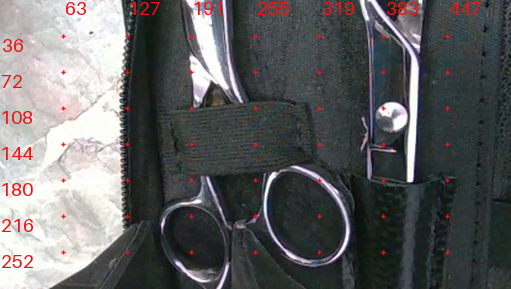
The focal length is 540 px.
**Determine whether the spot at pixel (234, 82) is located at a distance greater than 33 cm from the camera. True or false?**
False.

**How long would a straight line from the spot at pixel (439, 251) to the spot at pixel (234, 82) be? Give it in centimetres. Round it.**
7 cm.

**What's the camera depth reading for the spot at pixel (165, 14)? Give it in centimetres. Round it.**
14 cm.

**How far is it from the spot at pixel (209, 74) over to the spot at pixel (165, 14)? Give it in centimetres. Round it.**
2 cm.

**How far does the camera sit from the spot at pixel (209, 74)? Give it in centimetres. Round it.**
14 cm.

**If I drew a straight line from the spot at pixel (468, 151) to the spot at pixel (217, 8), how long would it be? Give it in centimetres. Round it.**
7 cm.

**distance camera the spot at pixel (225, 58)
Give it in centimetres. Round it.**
14 cm.

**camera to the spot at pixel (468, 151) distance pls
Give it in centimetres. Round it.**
13 cm.

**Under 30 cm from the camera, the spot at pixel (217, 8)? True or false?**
True.

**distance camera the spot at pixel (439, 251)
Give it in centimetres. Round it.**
14 cm.

